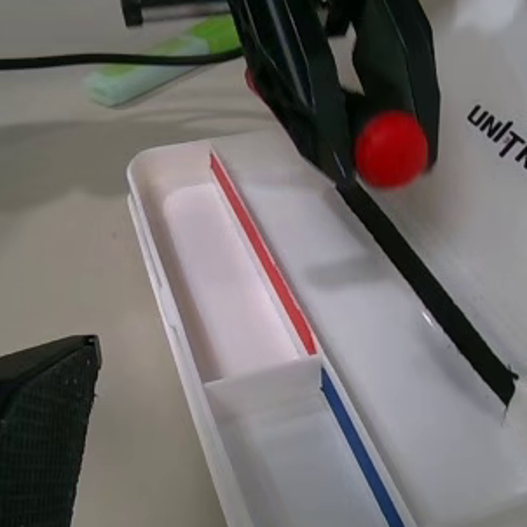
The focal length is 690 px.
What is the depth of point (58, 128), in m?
0.321
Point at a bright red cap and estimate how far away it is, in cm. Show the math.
Position in the image: (391, 145)
Edges: (390, 110), (390, 189)
Size in the image = 189 − 110 = 79 px
Actual size ≈ 2.0 cm
Depth = focal length × actual size / size in the image = 690 × 2.0 / 79 = 17.5 cm
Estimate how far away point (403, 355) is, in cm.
18.9
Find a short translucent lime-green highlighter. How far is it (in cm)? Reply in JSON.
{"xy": [147, 74], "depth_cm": 36.0}
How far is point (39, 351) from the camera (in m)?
0.090
